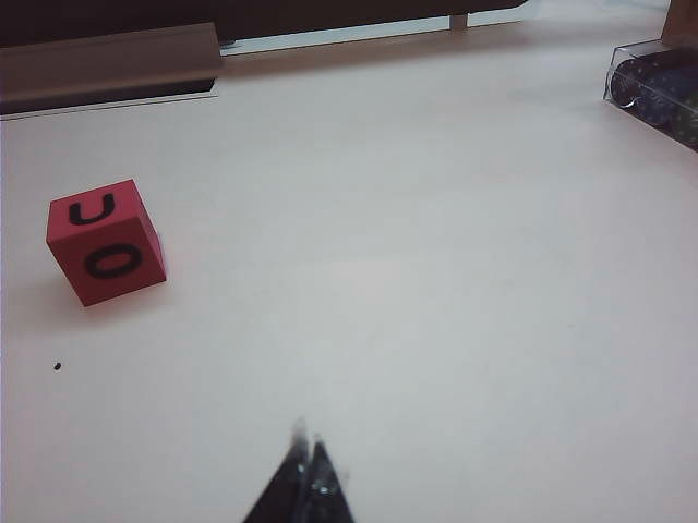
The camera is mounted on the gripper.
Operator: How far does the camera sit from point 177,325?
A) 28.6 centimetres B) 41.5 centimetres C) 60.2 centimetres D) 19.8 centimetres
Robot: A
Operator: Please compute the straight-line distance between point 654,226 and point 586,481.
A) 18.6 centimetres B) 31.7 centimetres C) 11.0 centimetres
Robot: A
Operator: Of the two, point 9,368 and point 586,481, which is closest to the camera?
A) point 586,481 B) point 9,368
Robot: A
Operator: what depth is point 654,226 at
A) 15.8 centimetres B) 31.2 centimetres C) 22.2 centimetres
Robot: B
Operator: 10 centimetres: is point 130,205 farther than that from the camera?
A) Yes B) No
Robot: A
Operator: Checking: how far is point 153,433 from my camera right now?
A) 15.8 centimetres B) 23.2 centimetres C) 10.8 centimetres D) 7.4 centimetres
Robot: B
